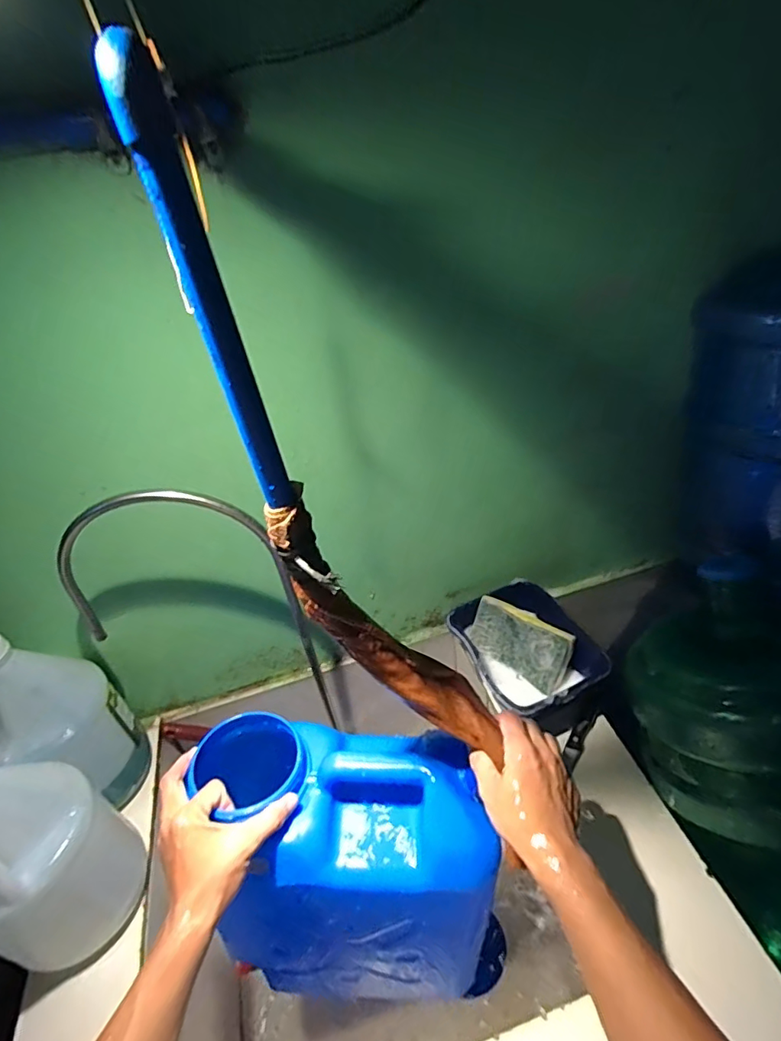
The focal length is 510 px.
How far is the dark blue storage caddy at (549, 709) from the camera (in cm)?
76.6
